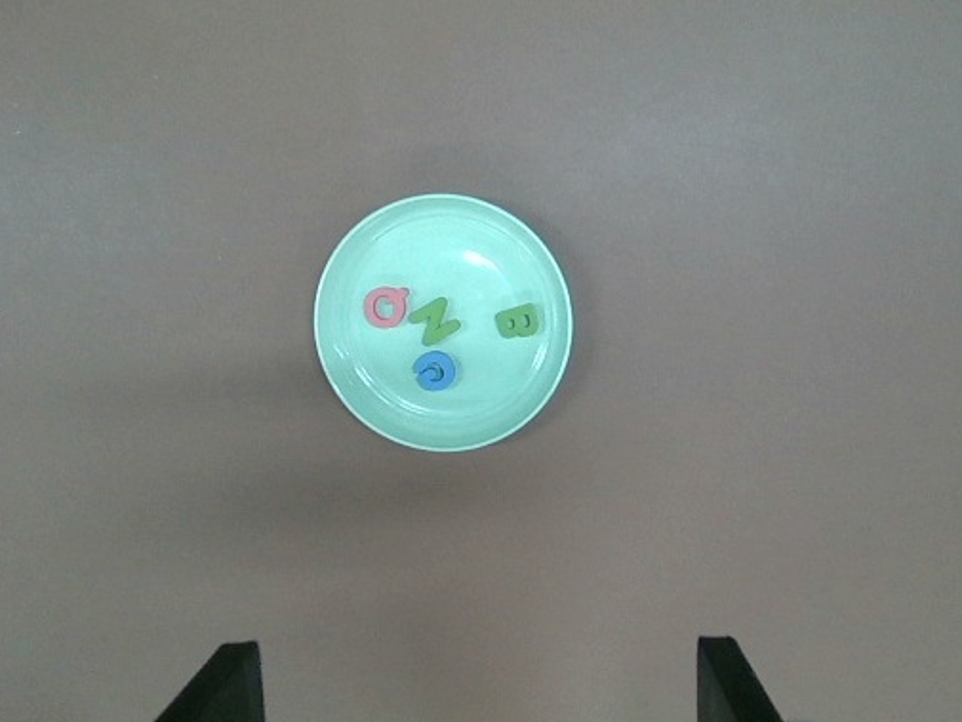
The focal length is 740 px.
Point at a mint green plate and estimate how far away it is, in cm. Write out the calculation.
Location: (444, 324)
Opposite edges: (315, 322), (572, 322)
Size in pixels = 572 - 315 = 257 px
Real size ≈ 19.8 cm
Distance from the camera = focal length · real size / size in pixels = 740 · 19.8 / 257 = 57.0 cm
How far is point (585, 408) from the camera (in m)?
0.600
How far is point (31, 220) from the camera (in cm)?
58.1
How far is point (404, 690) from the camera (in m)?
0.651
